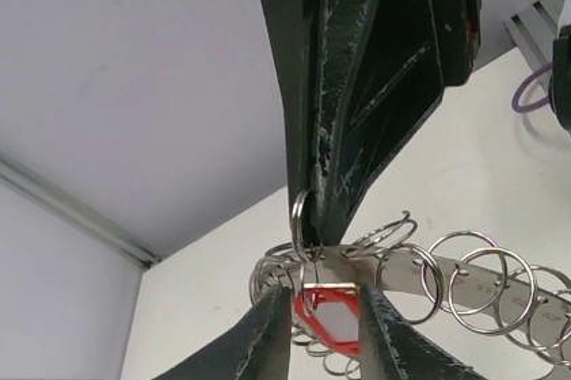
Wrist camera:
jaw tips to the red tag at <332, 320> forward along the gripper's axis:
0.3 in
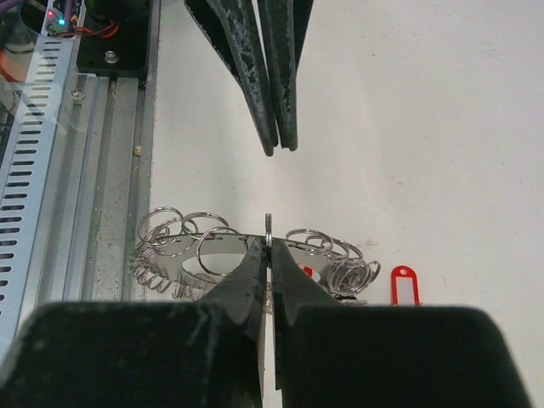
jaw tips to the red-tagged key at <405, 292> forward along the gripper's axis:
1.9 in
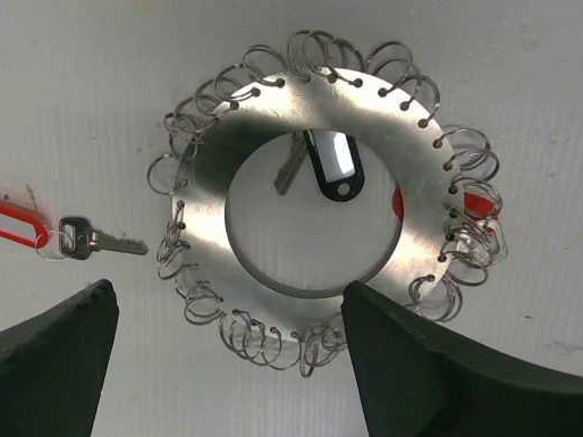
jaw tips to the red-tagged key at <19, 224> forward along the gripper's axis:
3.4 in
